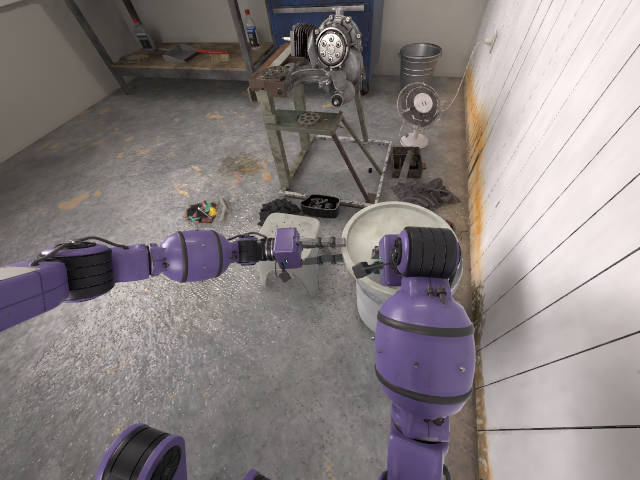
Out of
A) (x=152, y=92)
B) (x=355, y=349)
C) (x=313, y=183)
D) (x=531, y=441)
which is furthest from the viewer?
(x=152, y=92)

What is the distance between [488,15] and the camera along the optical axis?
1.60m

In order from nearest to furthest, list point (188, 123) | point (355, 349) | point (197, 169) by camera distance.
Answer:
point (355, 349) → point (197, 169) → point (188, 123)

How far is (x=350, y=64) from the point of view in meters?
1.03

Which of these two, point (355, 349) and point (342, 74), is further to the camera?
point (342, 74)

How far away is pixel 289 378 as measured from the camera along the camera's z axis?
2.852 ft

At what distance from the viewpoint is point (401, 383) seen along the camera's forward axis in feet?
1.00

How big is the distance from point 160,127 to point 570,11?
2.31 meters

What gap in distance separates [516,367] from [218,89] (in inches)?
107.66

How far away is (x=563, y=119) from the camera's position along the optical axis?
0.62 meters

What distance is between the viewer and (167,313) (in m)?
1.05

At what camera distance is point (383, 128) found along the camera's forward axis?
1712mm

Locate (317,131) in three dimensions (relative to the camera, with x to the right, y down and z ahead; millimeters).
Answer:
(-10, -435, 1039)

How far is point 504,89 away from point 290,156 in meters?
1.10

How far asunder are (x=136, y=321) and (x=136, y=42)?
3014 mm

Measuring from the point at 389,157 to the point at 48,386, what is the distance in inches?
71.23

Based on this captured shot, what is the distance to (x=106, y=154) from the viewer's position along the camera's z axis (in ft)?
5.98

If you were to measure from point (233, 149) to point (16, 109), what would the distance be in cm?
170.3

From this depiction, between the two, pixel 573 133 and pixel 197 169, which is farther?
pixel 197 169

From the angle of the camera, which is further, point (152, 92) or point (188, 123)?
point (152, 92)

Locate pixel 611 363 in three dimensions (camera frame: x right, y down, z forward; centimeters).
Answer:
(43.0, 18.2, 38.2)

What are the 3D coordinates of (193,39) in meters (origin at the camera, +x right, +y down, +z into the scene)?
(-1.185, -1.878, 2.426)

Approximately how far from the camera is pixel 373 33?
1674 mm
